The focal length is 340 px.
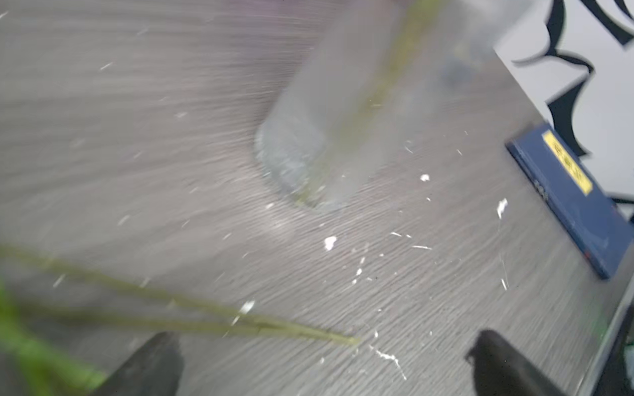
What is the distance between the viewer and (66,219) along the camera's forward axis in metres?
0.172

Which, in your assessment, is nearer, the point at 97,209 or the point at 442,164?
the point at 97,209

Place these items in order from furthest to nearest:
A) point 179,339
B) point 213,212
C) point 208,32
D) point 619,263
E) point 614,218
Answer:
point 614,218
point 619,263
point 208,32
point 213,212
point 179,339

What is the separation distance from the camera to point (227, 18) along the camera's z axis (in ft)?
0.941

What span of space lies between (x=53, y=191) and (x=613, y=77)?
2.419 feet

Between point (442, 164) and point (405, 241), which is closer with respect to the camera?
point (405, 241)

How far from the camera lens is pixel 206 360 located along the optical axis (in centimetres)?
17.9

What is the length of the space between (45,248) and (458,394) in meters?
0.261

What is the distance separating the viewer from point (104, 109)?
202 mm

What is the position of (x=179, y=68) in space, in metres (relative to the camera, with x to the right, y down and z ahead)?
(-0.101, -0.091, 0.241)

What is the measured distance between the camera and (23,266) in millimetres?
158

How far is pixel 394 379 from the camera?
225 mm

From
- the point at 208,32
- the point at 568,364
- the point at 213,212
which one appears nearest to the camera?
the point at 213,212

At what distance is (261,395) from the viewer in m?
0.185

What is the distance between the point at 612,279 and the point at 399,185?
13.13 inches

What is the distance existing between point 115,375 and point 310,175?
0.510 ft

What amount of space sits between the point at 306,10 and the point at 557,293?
385 mm

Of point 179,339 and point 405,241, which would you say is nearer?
point 179,339

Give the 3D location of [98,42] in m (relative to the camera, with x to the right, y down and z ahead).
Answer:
(-0.146, -0.098, 0.218)

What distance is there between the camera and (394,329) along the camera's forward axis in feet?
0.789

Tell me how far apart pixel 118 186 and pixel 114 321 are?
67 millimetres

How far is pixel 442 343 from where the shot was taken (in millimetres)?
255

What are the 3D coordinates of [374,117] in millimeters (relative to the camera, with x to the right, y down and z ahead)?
(32, -43, 182)
